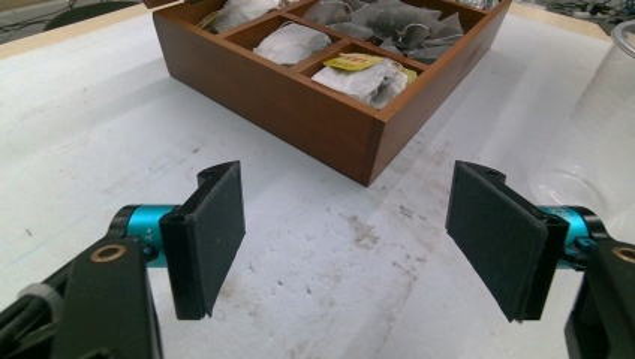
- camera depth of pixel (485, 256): 9.0 centimeters.
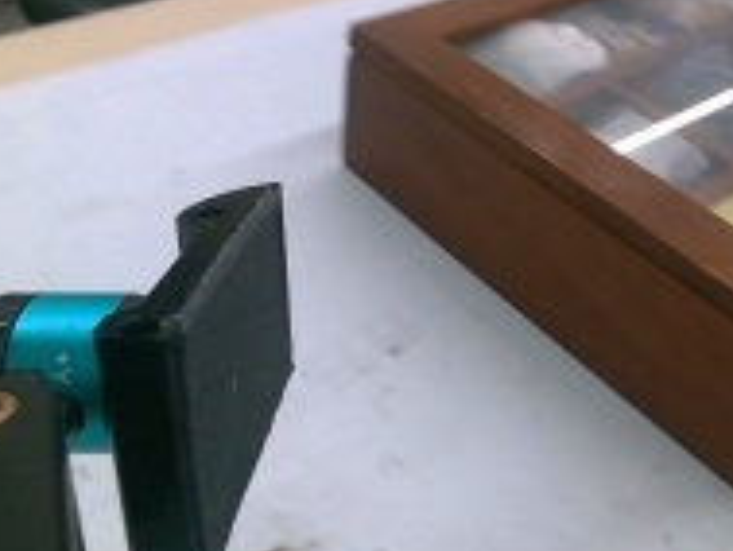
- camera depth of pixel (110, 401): 7.9 centimeters.
